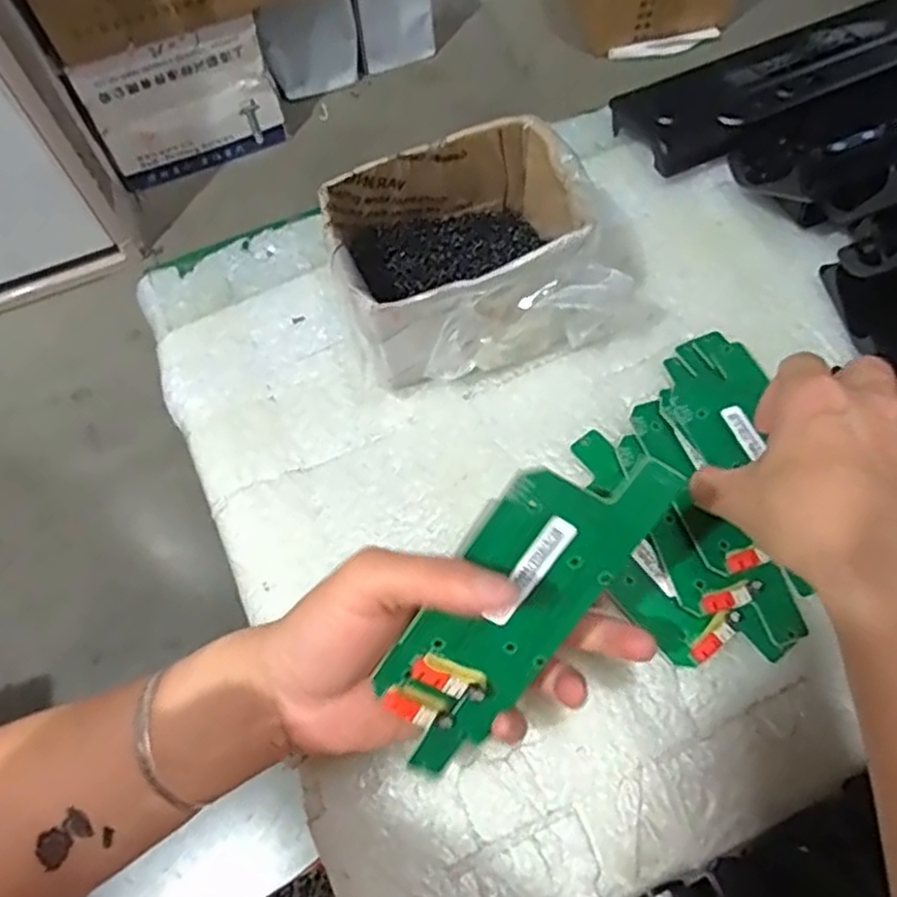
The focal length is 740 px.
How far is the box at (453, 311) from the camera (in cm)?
38.8
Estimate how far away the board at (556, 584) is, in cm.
27.8
